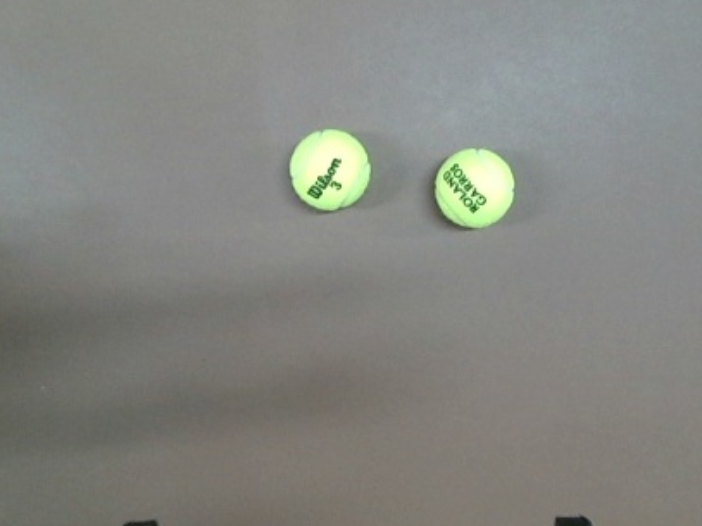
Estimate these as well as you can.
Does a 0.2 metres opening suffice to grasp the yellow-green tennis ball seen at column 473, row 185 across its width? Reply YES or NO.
YES
